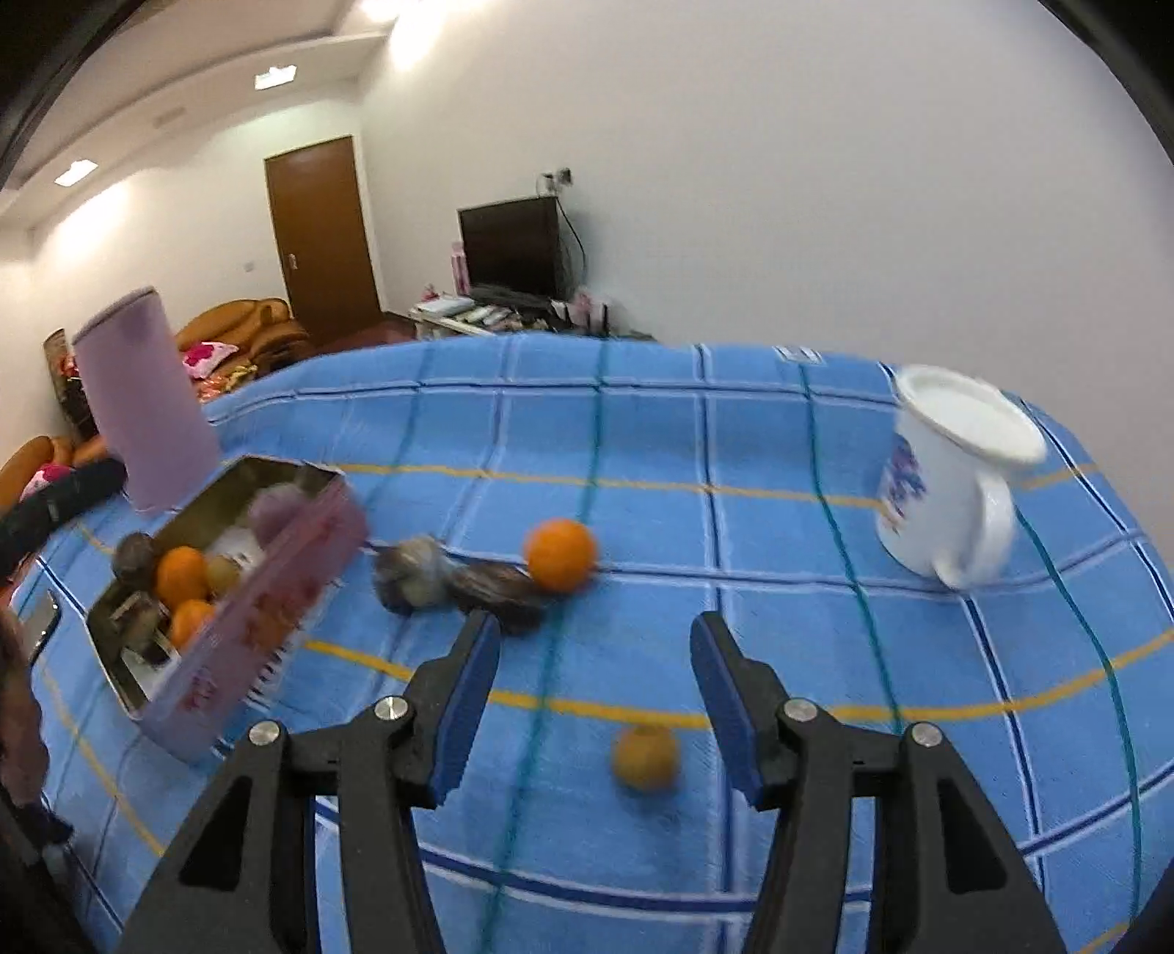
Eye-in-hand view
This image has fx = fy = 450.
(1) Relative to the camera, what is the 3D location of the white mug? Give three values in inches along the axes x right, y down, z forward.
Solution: (7.0, -0.5, 6.6)
